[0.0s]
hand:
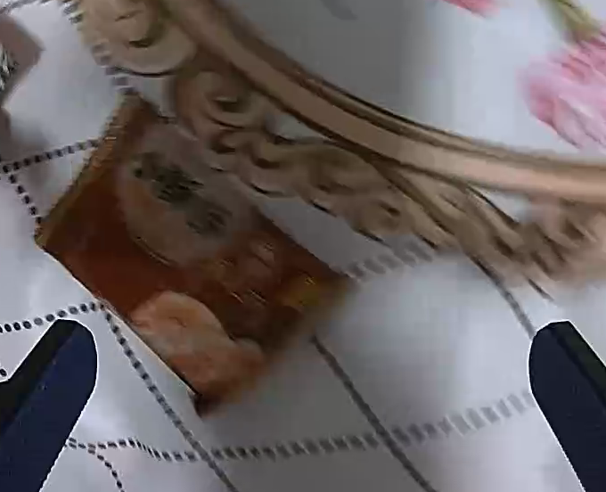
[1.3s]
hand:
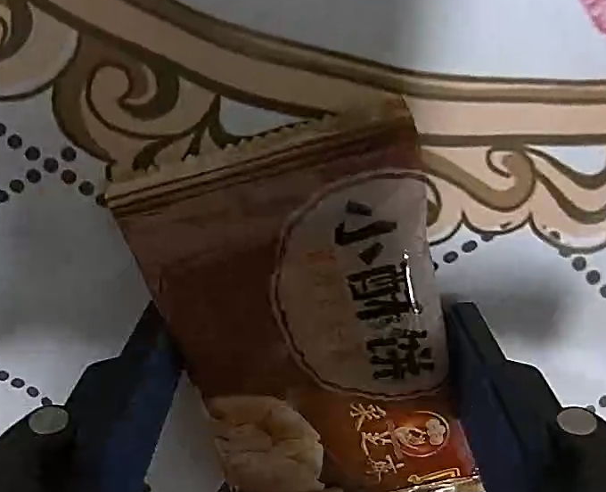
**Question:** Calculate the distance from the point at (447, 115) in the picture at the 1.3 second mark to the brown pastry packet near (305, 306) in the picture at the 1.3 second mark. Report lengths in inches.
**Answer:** 1.7 inches.

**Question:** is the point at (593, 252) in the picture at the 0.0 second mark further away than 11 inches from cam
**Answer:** No.

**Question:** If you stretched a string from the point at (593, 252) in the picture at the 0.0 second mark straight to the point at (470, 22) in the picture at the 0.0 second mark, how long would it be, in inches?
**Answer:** 2.6 inches.

